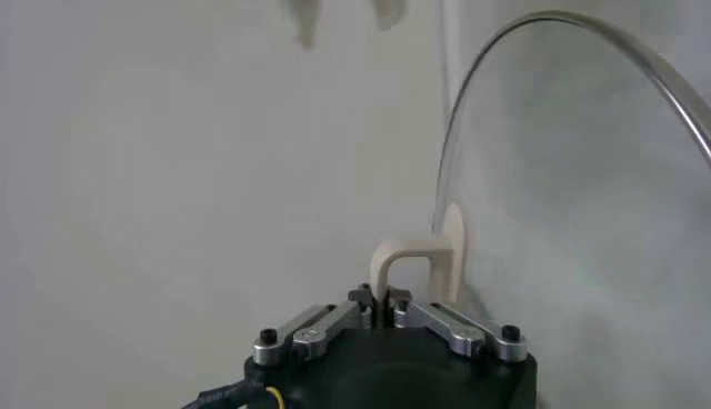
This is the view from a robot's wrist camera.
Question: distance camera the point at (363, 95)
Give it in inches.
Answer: The depth is 22.0 in.

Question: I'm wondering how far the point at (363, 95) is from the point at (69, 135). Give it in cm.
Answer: I get 44.9 cm.

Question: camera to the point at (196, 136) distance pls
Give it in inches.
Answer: Around 22.1 in.

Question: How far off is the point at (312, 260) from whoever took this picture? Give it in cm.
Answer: 63.9 cm, roughly.

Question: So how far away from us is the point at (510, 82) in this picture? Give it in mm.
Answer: Approximately 360 mm.

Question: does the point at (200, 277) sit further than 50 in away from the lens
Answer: no

